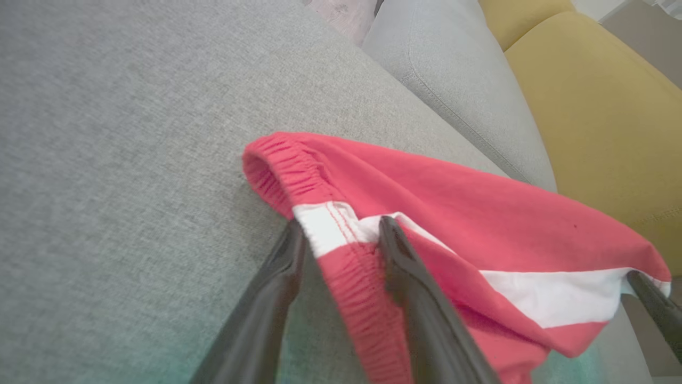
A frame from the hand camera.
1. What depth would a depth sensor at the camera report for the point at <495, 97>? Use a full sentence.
From the lens, the point at <495, 97> is about 57.1 cm away.
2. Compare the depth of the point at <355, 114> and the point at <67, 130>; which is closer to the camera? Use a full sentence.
Comparing the point at <355, 114> with the point at <67, 130>, the nearer to the camera is the point at <67, 130>.
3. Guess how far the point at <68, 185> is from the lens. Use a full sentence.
The distance between the lens and the point at <68, 185> is 8.8 cm.
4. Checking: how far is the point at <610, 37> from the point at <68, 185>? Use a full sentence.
The straight-line distance between the point at <610, 37> and the point at <68, 185> is 145.1 cm.
